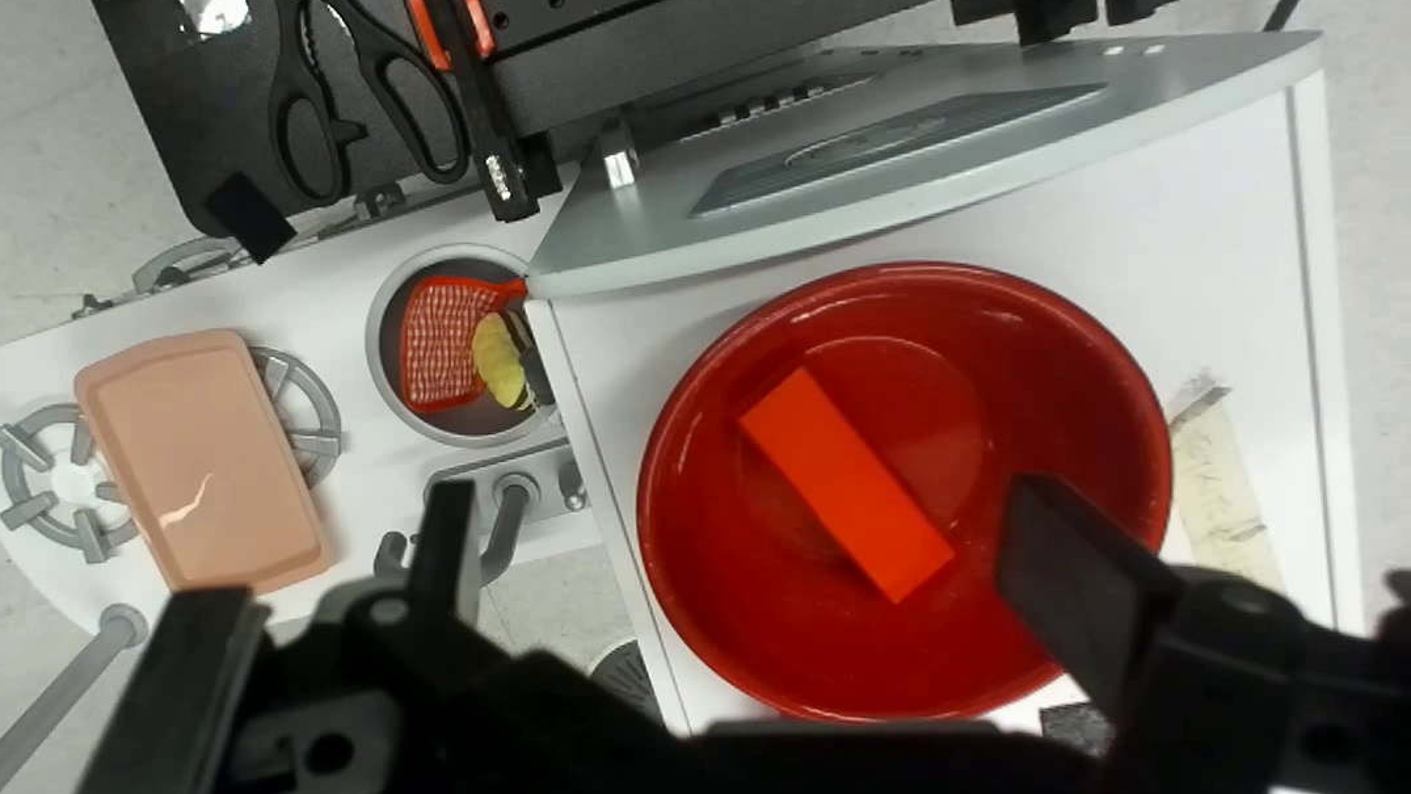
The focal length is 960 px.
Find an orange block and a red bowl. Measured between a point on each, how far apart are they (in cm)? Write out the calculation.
Orange block: pixel (796, 427), depth ≈ 32.7 cm
Red bowl: pixel (988, 387), depth ≈ 33.1 cm
Difference across the image ≈ 6.8 cm
Depth difference = 33.1 - 32.7 = 0.4 cm
Straight-line distance = √(difference across the image² + depth difference²) = √(6.8² + 0.4²) = 6.8 cm
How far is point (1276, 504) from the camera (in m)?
0.34
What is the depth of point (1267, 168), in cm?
30.3
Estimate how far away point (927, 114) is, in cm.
37.1
